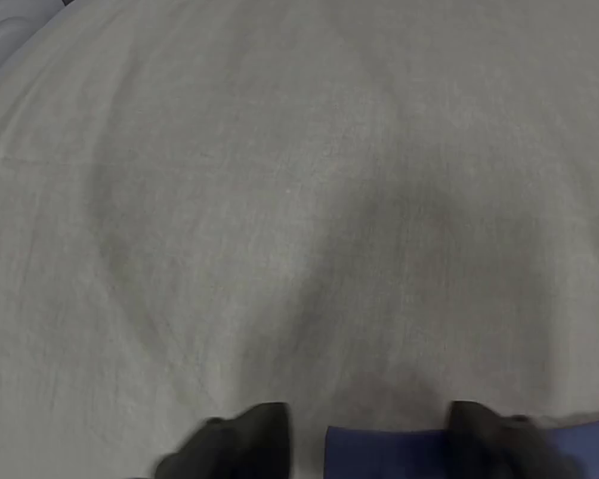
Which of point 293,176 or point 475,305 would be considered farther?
point 293,176

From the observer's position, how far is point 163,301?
0.14m

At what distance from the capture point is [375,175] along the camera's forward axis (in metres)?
0.15

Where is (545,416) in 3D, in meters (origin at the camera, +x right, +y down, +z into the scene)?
(0.084, 0.063, 0.086)

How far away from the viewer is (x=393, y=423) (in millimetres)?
100

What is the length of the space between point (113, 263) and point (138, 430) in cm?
8.1

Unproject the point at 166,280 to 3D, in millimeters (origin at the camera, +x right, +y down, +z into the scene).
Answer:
(-61, 18, 147)

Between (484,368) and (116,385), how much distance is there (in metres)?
0.15

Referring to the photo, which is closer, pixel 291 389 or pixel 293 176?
pixel 291 389

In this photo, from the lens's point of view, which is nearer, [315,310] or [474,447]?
[474,447]

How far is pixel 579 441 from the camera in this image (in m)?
0.08

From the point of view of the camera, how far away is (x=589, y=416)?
0.262 feet

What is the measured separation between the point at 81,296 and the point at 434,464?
7.09 inches

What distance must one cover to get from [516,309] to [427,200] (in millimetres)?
58

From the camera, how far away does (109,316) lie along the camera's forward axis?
147 mm

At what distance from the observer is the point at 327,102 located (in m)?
0.17

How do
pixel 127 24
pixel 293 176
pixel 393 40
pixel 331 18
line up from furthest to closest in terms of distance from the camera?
pixel 127 24 → pixel 331 18 → pixel 393 40 → pixel 293 176

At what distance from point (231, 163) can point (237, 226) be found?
38 millimetres

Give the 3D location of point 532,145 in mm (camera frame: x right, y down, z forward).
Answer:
(113, -49, 136)

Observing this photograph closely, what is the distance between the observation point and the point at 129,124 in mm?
212

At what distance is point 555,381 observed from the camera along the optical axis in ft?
0.30

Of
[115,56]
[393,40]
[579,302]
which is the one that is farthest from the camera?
[115,56]
